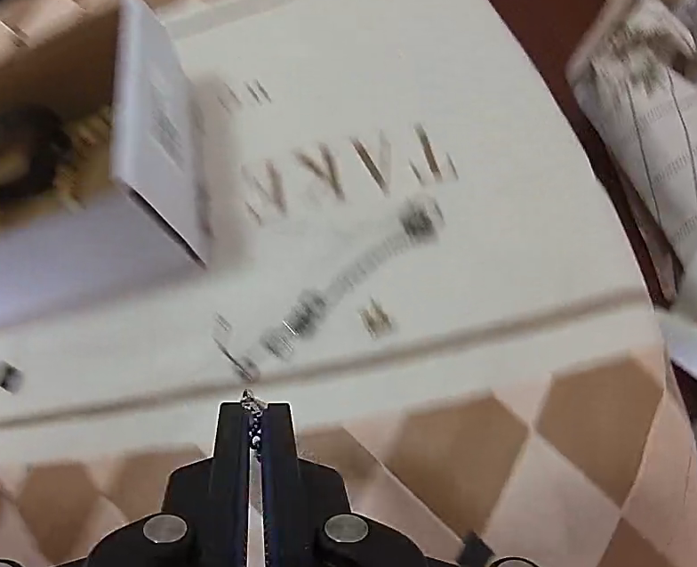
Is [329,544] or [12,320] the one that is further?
[12,320]

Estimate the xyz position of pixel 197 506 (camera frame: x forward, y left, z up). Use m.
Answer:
(0.087, 0.025, -0.039)

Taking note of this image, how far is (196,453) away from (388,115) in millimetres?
178

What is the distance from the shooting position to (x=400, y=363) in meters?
0.22

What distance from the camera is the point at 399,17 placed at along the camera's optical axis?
27.9 cm

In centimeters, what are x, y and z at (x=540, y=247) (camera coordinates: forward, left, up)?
(22.3, -8.2, 1.5)

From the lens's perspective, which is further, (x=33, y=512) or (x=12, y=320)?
(x=12, y=320)

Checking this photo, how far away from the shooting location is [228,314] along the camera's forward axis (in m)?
0.23

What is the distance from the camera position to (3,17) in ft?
1.18

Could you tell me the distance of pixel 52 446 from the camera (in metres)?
0.22

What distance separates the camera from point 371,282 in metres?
0.23

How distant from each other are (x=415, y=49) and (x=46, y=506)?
0.29 m

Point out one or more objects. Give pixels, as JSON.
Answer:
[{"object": "thin silver chain", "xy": [253, 409]}, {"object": "thin bracelet", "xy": [338, 288]}]

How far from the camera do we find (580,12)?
830 millimetres

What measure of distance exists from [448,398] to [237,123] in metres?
0.17

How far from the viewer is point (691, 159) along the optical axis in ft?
1.55

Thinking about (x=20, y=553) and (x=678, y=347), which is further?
(x=678, y=347)

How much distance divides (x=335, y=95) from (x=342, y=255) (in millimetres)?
88
